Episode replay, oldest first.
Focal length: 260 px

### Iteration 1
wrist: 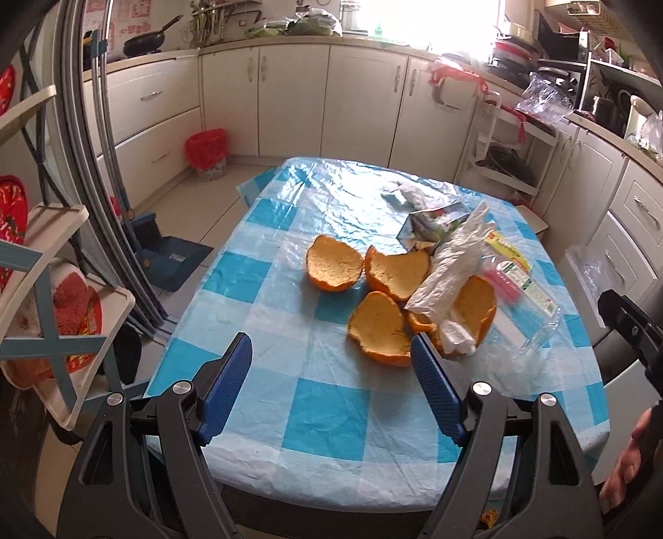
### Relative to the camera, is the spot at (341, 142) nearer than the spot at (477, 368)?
no

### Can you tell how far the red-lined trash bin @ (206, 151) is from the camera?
44 in

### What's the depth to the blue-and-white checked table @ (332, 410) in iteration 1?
6 in


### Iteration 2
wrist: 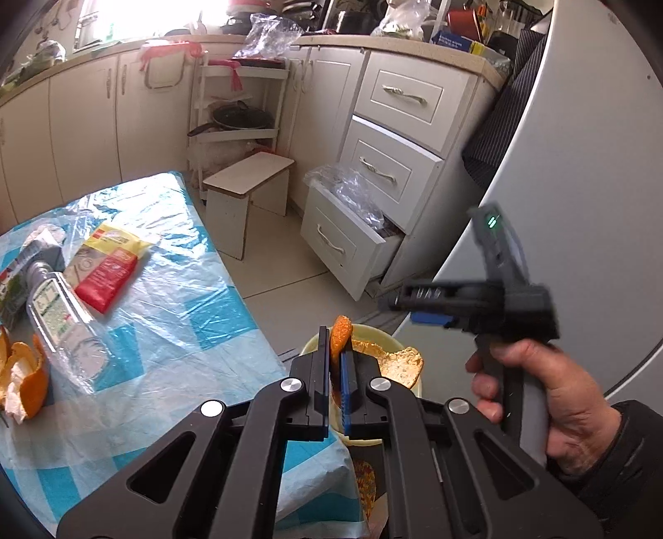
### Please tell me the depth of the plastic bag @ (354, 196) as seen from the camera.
26 in


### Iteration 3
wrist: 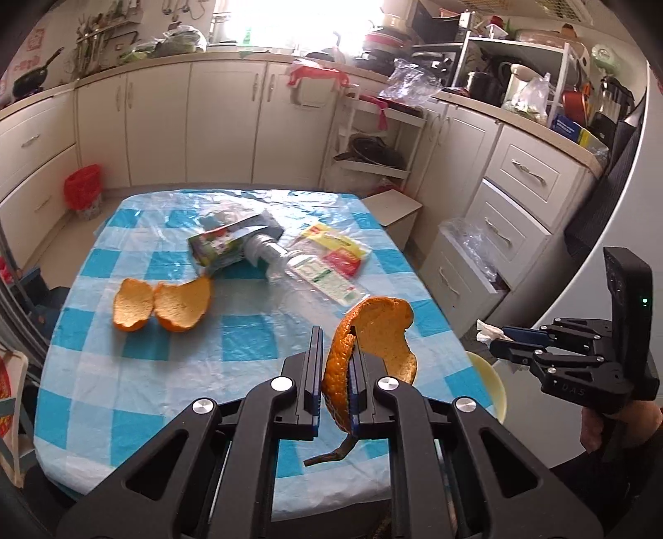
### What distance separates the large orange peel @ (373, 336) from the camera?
5 in

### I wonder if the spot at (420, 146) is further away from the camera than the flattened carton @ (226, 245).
yes

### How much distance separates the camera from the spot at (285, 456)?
6 in


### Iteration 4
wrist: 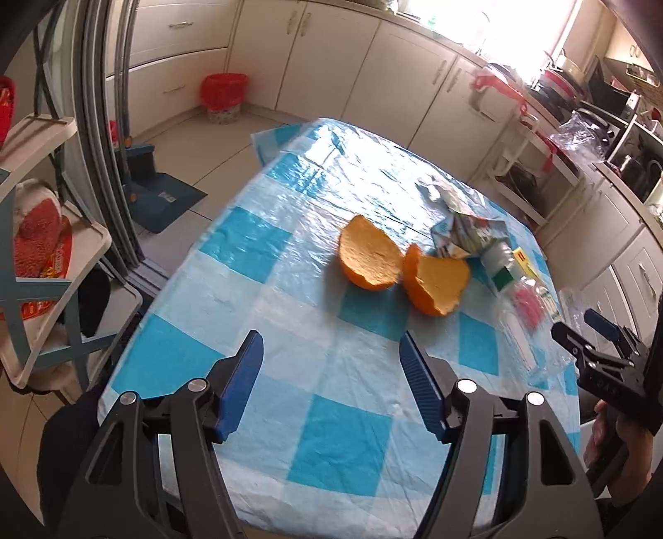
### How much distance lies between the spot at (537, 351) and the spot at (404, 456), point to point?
9 in


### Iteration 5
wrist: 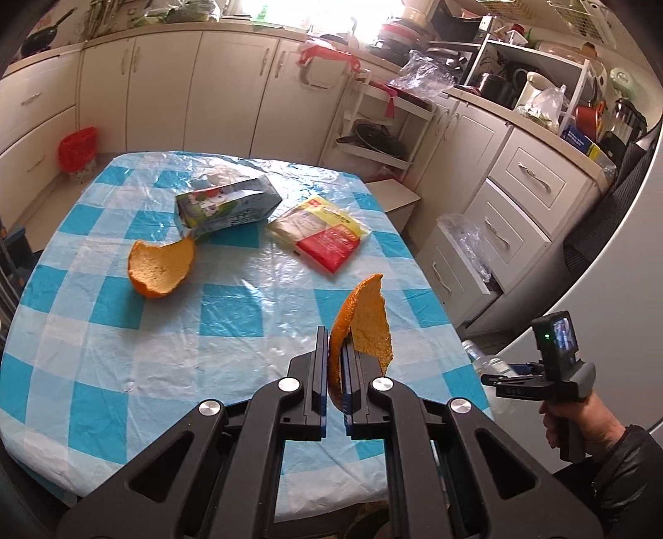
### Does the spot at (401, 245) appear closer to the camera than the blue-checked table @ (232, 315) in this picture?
no


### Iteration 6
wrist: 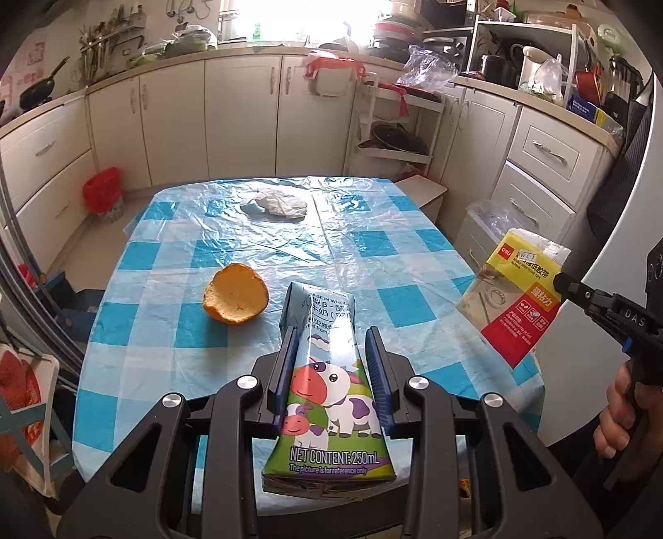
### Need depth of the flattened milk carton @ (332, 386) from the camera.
3 in

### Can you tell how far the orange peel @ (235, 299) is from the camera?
9 in

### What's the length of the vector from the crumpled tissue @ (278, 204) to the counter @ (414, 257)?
9 in

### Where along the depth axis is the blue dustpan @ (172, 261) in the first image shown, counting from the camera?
29 in

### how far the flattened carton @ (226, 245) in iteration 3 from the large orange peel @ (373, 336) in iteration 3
8 in

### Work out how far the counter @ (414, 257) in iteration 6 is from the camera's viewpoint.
13 in

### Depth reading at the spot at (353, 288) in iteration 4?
8 in

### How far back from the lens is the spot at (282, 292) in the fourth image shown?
7 in

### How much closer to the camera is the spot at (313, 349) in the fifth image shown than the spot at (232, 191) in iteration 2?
19 in

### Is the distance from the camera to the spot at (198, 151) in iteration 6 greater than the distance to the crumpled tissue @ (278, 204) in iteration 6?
yes

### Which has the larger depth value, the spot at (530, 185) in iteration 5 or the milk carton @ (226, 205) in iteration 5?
the spot at (530, 185) in iteration 5

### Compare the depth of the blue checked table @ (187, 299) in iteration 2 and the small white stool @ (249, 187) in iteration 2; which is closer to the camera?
the blue checked table

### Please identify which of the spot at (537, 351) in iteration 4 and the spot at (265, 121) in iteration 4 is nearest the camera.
the spot at (537, 351) in iteration 4

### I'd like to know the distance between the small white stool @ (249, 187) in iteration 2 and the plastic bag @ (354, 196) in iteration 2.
12 in

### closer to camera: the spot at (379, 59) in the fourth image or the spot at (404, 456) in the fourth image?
the spot at (404, 456) in the fourth image

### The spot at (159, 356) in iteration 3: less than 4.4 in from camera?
no

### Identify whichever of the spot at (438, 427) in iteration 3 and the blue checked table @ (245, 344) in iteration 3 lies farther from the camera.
the blue checked table @ (245, 344) in iteration 3

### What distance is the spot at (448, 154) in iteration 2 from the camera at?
19 in

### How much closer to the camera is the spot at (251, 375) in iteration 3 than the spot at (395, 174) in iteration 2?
16 in

